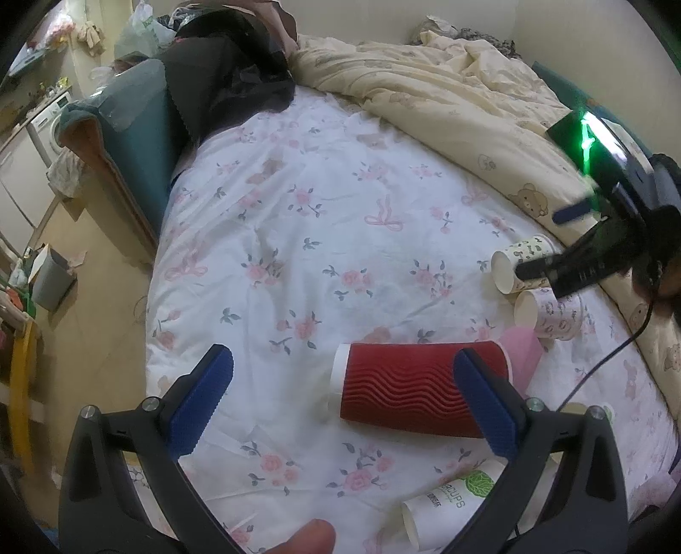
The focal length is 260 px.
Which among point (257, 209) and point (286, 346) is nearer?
point (286, 346)

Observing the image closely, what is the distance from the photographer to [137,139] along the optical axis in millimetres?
221

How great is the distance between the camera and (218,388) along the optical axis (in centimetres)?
9.7

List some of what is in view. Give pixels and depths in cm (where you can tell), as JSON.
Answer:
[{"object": "floor", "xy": [98, 298]}, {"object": "red ribbed cup", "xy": [409, 390], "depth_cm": 15.8}, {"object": "green leaf logo", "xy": [479, 484]}, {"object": "pink cup", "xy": [522, 347], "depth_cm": 18.7}, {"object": "cream quilt", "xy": [447, 98], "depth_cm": 40.3}, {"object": "floral bed sheet", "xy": [298, 239], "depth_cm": 29.7}]

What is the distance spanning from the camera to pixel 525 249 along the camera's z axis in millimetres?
252

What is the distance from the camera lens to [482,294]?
0.28 m

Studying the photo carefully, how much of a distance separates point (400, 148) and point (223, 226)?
32.6 centimetres

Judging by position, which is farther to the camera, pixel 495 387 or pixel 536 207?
pixel 536 207

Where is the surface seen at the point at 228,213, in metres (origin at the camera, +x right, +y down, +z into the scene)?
(-0.142, -0.074, 0.299)

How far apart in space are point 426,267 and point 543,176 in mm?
266

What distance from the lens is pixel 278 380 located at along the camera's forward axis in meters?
0.22

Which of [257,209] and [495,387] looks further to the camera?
[257,209]

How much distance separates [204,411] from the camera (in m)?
0.08

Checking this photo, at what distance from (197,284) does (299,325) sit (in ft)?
0.39

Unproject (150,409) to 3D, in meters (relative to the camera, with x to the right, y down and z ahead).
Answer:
(-0.063, 0.045, 0.060)

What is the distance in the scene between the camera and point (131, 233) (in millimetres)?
304

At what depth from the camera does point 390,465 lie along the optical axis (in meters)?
0.18

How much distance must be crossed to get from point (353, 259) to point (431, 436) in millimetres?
200
